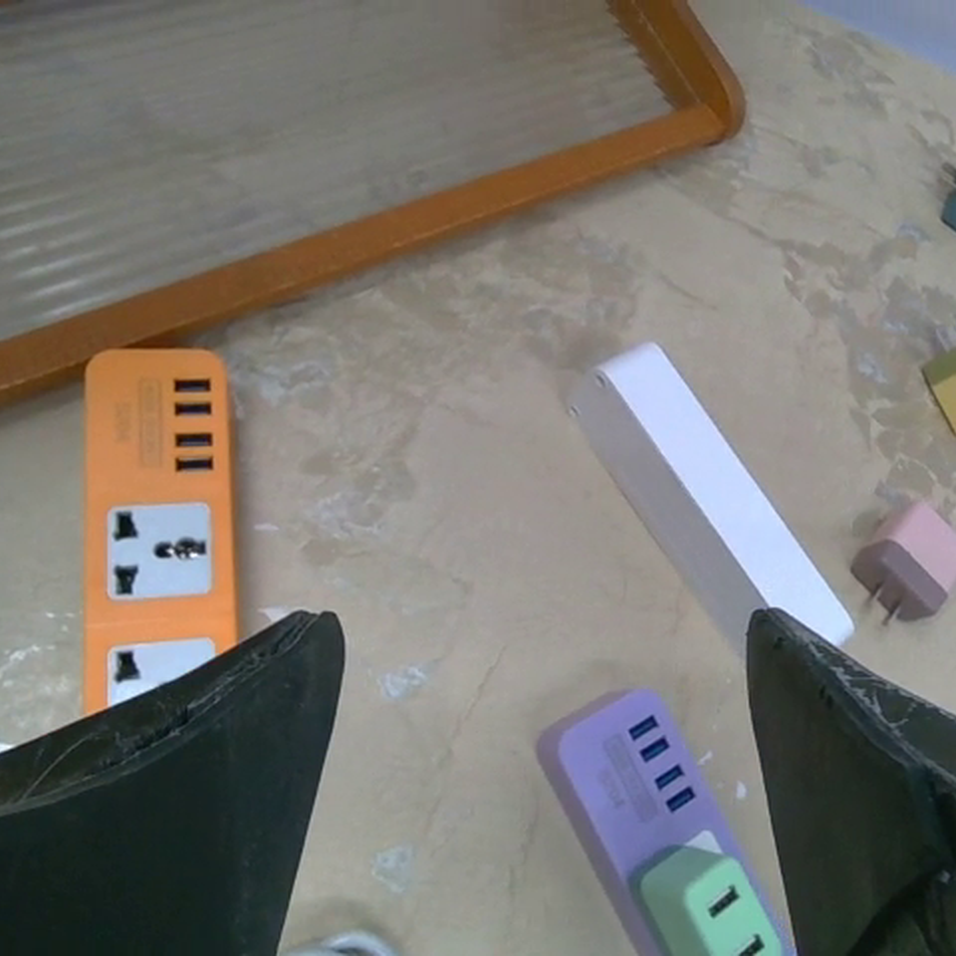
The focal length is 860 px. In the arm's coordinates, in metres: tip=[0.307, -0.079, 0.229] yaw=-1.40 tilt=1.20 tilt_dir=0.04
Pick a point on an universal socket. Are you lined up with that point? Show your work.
Universal socket: pixel (640, 807)
Spot straight below the gripper: (395, 722)
Gap right in the image ≈ 0.092 m
Gap up in the image ≈ -0.031 m
Image right, in the arm's axes = (cos(yaw), sin(yaw)) = (cos(-1.40), sin(-1.40)) = (0.170, -0.985)
Image up, in the arm's axes = (-sin(yaw), cos(yaw)) = (0.985, 0.170)
Move = gap right * image right + gap up * image up = 0.092 * (0.170, -0.985) + (-0.031) * (0.985, 0.170) = (-0.015, -0.096) m
Target = tip + move = (0.307, -0.079) + (-0.015, -0.096) = (0.292, -0.175) m
Distance to move = sqrt((-0.015)^2 + (-0.096)^2) = 0.097 m
Lined up (within 0.02 m)? 0.097 >= 0.02, so no
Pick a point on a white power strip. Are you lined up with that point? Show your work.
White power strip: pixel (729, 542)
Spot straight below the gripper: (395, 722)
Gap right in the image ≈ 0.125 m
Gap up in the image ≈ 0.071 m
Image right, in the arm's axes = (cos(yaw), sin(yaw)) = (cos(-1.40), sin(-1.40)) = (0.170, -0.985)
Image up, in the arm's axes = (-sin(yaw), cos(yaw)) = (0.985, 0.170)
Move = gap right * image right + gap up * image up = 0.125 * (0.170, -0.985) + 0.071 * (0.985, 0.170) = (0.091, -0.111) m
Target = tip + move = (0.307, -0.079) + (0.091, -0.111) = (0.398, -0.190) m
Distance to move = sqrt(0.091^2 + (-0.111)^2) = 0.144 m
Lined up (within 0.02 m)? 0.144 >= 0.02, so no
